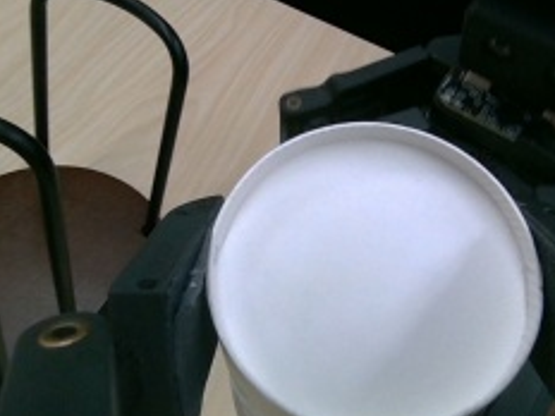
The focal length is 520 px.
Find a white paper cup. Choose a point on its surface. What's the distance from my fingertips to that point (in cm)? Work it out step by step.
Where the fingertips would meet: at (358, 235), depth ≈ 11.4 cm
White paper cup: at (374, 280), depth ≈ 7.4 cm
Ahead = object depth - fingertip depth = 7.4 - 11.4 = -4.0 cm
Right of the fingertips ≈ -0.1 cm
Down from the fingertips ≈ 0.4 cm
Straight-line distance = √(ahead² + right² + down²) = √((-4.0)² + (-0.1)² + 0.4²) = 4.0 cm
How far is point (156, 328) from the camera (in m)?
0.07
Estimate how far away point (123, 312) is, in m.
0.07
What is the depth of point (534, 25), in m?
0.14
